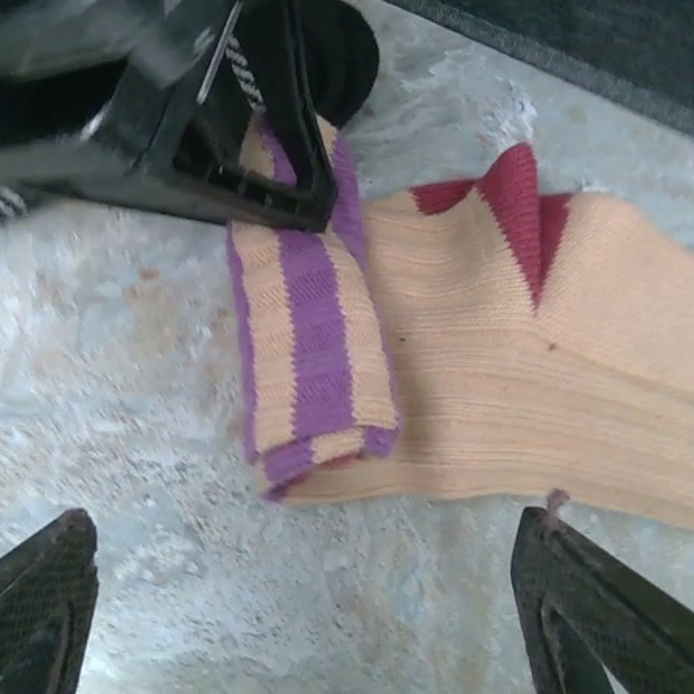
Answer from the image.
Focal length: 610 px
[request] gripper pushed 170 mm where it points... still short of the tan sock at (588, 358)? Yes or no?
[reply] no
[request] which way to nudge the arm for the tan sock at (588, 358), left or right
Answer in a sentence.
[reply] With respect to the fingers, the tan sock at (588, 358) is located on the right.
